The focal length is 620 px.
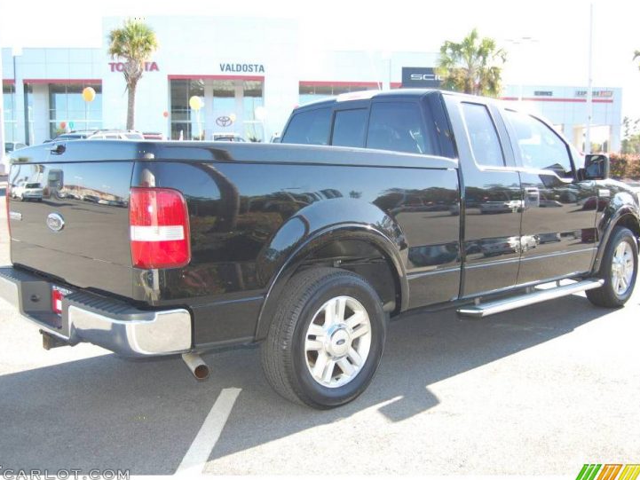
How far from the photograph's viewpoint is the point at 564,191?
18.0ft

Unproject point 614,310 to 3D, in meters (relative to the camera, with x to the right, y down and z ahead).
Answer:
(3.04, 0.72, 6.41)

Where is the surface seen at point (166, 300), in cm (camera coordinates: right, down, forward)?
(-76, 30, 305)

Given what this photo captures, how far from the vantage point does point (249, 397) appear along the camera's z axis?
13.2ft

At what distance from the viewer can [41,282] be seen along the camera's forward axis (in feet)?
12.4

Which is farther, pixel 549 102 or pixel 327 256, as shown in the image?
pixel 549 102

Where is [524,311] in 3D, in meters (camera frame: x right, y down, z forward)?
(2.10, 0.74, 6.39)

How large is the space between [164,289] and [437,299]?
2.13 meters

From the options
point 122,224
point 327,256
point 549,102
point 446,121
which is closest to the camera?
point 122,224

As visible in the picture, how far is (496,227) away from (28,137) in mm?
49758

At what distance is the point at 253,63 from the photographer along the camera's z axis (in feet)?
135

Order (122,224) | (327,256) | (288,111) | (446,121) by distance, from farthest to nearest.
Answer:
(288,111) > (446,121) > (327,256) > (122,224)

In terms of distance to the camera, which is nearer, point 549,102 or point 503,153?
point 503,153

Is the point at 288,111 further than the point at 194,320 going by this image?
Yes

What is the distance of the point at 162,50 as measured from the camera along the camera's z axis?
40.8m

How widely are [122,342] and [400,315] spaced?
2.08m

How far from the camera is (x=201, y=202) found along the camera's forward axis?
309cm

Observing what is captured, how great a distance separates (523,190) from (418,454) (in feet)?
8.44

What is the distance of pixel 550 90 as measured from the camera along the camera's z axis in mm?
50726

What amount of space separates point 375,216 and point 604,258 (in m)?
3.42

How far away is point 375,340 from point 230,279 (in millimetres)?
1184

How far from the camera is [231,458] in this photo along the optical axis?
10.4 ft

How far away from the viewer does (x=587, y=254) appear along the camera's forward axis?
5.86 metres
